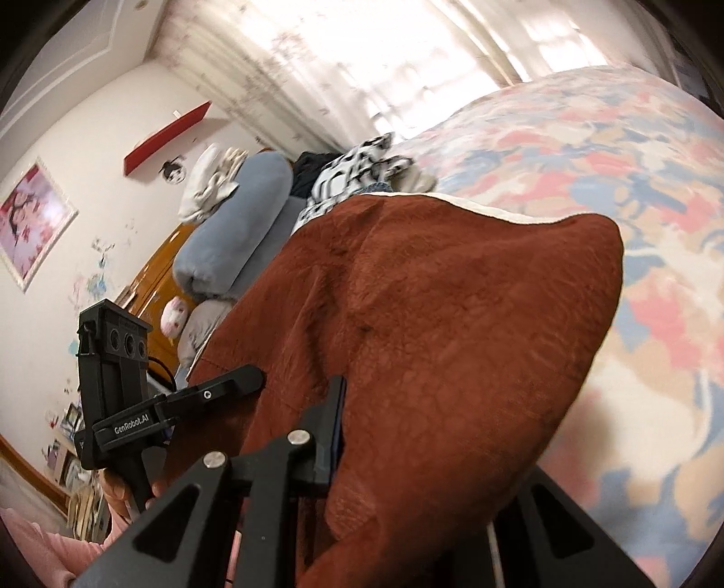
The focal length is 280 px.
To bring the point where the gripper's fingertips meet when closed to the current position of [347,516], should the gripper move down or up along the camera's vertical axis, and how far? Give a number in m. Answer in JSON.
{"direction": "down", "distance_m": 0.021}

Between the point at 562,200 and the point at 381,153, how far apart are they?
0.38 metres

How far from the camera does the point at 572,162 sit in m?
0.33

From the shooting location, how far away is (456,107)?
1.03 m

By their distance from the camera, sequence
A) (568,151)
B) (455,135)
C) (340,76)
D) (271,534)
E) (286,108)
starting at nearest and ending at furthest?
(271,534)
(568,151)
(455,135)
(340,76)
(286,108)

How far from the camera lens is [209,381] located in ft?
0.50

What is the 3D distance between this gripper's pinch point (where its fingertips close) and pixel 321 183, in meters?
0.68

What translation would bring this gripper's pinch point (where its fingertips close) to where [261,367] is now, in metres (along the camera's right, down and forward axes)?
(-0.067, 0.000, 0.042)

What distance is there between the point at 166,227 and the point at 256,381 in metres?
1.58

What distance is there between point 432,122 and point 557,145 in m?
1.01

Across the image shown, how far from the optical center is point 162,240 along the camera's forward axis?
1207 mm

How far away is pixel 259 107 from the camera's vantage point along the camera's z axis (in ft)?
4.29

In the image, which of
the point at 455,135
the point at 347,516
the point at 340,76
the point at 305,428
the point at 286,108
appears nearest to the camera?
the point at 347,516

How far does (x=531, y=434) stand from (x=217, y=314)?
108.3cm

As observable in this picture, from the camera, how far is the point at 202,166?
83.0cm

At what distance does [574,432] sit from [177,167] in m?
1.97

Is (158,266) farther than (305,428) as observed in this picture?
Yes

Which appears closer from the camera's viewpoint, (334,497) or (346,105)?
(334,497)

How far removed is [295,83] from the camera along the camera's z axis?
108.6cm

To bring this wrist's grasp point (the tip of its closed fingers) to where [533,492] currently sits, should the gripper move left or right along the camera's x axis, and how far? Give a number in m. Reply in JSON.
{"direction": "right", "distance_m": 0.046}

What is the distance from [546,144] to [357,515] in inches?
26.13

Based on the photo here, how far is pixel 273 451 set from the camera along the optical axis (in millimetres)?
72

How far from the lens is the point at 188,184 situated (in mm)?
880

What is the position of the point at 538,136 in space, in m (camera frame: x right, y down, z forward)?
(0.403, -0.402, 0.443)

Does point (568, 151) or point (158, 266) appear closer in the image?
point (568, 151)

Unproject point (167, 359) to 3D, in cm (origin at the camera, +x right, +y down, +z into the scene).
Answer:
(-95.4, 23.2, 109.2)

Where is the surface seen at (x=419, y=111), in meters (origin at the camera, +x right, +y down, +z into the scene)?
(0.293, -1.028, 1.131)
